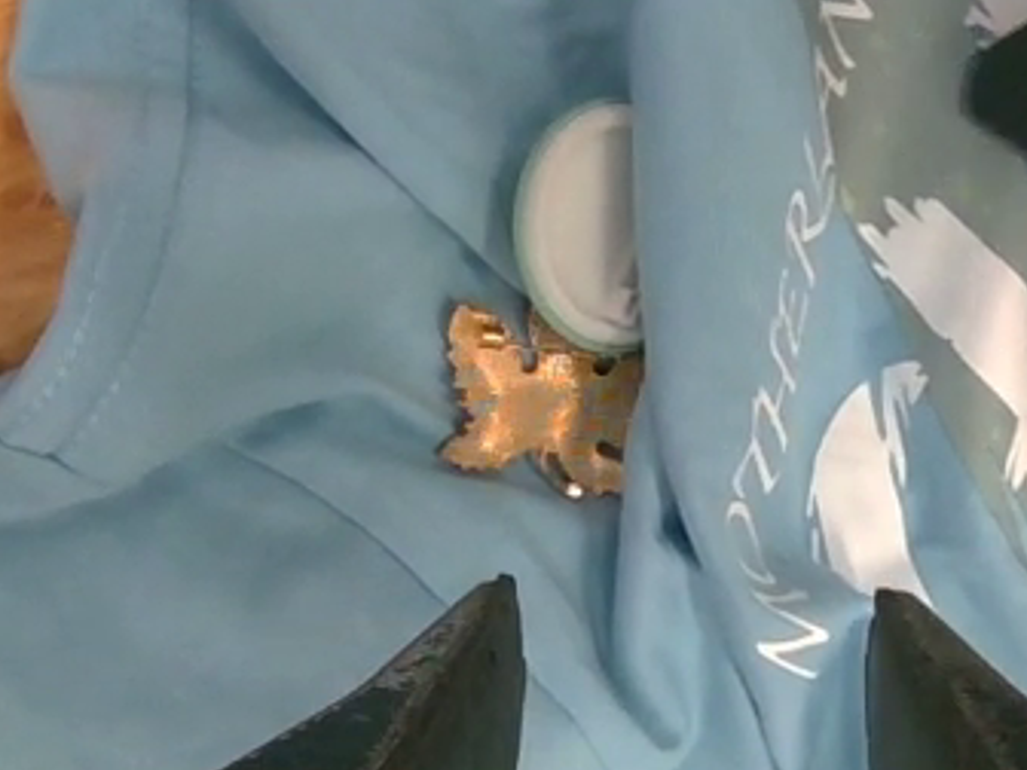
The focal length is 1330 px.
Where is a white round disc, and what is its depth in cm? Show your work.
Location: (582, 221)
Edges: (570, 112), (580, 347)
Apparent span = sqrt((580 - 570)^2 + (347 - 112)^2) = 235 px
Actual span: about 3.9 cm
Depth = focal length * actual span / apparent span = 1330 * 3.9 / 235 = 22.1 cm
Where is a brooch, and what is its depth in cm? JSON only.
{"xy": [536, 395], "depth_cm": 23.5}
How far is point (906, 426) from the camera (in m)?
0.252
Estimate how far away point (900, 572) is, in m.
0.252
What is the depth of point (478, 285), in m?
0.227
